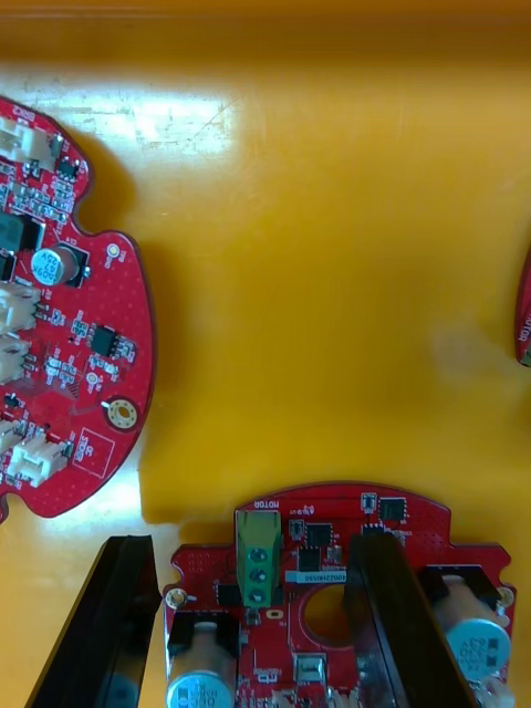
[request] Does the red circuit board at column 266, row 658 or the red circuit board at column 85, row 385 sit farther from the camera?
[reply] the red circuit board at column 266, row 658
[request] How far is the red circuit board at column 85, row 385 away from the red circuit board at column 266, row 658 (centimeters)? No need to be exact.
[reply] 9 cm
